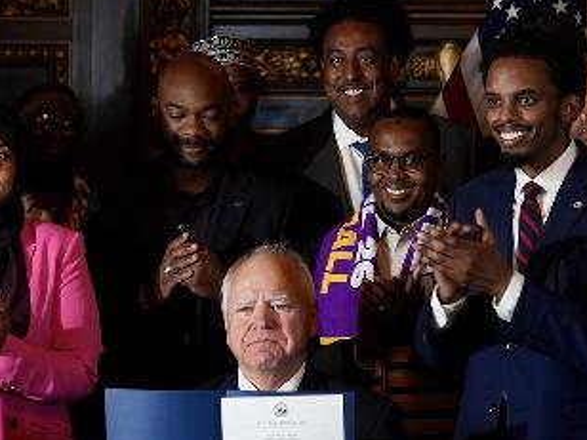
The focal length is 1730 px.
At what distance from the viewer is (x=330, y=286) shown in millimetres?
4289

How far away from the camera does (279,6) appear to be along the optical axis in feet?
22.2

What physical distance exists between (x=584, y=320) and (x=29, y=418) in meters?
1.26

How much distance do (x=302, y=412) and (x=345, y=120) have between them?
6.60ft

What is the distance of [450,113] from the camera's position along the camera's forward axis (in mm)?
5717

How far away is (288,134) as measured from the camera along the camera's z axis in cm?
519

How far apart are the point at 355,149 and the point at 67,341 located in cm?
125

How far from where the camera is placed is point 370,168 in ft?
14.6

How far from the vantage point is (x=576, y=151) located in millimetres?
3956

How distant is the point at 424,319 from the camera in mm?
3894

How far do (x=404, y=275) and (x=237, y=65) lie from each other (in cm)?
119

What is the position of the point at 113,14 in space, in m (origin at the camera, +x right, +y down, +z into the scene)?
(-0.72, -0.82, 6.91)

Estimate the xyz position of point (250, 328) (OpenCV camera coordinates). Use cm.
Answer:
(-8, 21, 337)

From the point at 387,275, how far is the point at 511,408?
637mm

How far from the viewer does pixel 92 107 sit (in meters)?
6.92

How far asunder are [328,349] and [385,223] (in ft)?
1.37

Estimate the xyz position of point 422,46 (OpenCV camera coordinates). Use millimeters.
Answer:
(497, -671, 6734)

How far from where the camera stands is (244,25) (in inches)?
268
